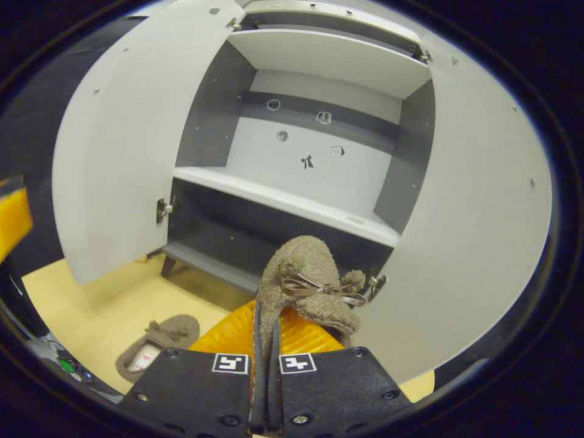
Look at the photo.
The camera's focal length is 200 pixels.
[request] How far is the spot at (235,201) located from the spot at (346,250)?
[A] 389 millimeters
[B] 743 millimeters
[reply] A
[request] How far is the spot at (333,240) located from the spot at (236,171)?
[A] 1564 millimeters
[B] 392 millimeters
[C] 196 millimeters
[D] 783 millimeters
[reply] B
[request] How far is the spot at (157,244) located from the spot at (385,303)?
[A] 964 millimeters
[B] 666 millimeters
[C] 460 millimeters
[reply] C
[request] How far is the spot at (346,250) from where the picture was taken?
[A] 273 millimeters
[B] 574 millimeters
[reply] B
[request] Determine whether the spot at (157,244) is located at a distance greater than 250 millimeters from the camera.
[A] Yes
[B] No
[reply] A
